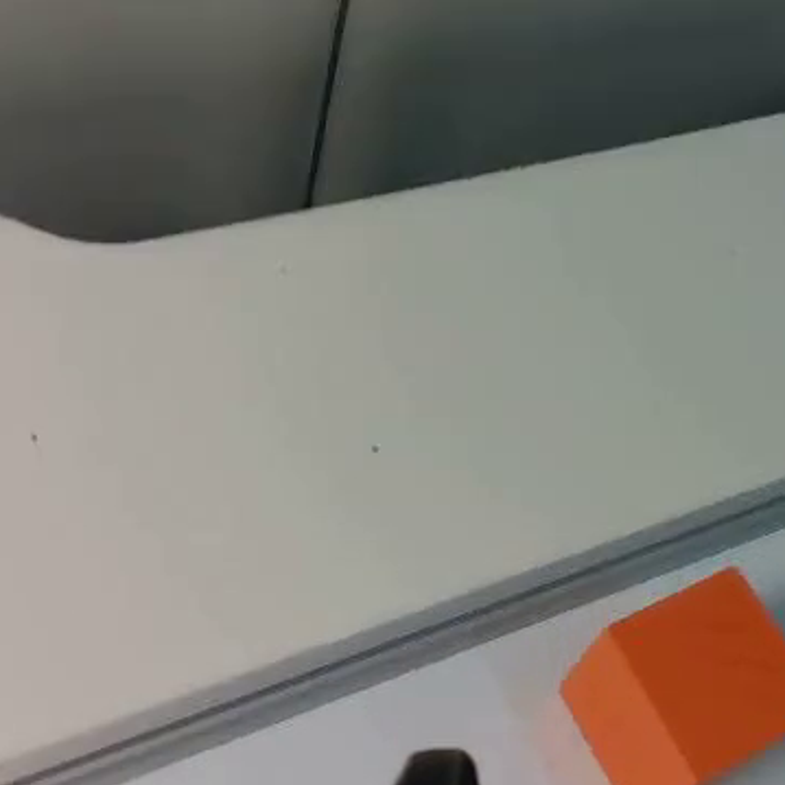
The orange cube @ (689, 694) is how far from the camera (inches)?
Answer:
~14.8 inches
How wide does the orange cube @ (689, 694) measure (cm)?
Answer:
~6.9 centimetres
